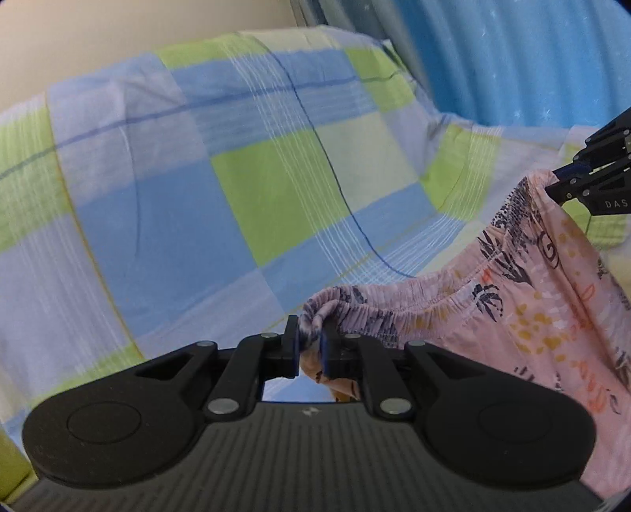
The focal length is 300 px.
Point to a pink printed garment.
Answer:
[532,315]

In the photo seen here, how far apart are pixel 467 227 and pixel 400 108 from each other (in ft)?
0.86

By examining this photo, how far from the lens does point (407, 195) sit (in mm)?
499

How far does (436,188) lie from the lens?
527 millimetres

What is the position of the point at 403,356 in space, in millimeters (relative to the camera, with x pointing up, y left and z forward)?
(-34, -30, 87)

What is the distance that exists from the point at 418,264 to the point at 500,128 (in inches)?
12.46

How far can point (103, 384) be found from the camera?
0.186ft

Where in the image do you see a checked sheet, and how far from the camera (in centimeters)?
[245,189], 34.9 centimeters

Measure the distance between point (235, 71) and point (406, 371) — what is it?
1.360ft

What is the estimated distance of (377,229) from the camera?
463mm

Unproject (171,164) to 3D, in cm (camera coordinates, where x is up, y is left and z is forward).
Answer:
(9.5, 15.5, 29.0)

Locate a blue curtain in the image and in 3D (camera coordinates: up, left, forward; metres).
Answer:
(513,59), at (0.427, -0.453, 0.433)

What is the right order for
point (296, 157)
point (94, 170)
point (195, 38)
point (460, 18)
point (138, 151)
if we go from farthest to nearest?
1. point (195, 38)
2. point (460, 18)
3. point (296, 157)
4. point (138, 151)
5. point (94, 170)

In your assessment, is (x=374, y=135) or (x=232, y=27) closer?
(x=374, y=135)

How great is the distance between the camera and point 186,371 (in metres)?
0.07

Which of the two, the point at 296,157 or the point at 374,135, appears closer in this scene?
the point at 296,157

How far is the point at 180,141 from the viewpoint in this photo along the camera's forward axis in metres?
0.30

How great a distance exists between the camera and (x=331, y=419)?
0.186 ft

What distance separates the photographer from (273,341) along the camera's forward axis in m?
0.10

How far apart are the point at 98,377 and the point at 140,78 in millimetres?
350
